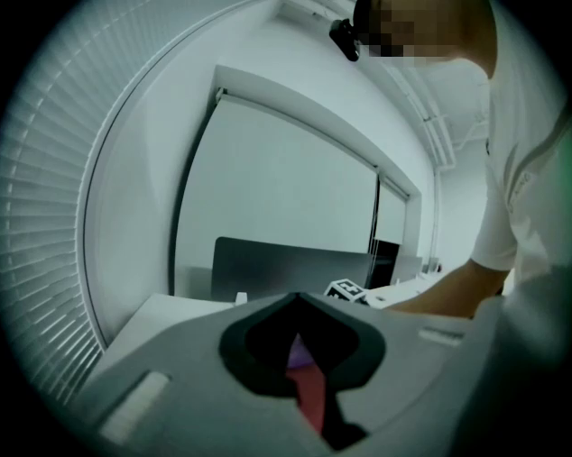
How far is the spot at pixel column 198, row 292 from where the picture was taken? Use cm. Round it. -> The camera is 59 centimeters from the spot at pixel column 198, row 292.
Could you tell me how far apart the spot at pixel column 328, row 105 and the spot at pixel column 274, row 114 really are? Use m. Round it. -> About 0.34 meters apart.
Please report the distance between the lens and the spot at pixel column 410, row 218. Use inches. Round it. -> 53 inches.
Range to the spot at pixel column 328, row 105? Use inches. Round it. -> The depth is 25 inches.
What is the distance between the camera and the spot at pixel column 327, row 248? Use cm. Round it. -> Approximately 87 centimeters.
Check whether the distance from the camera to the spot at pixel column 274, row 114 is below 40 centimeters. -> no
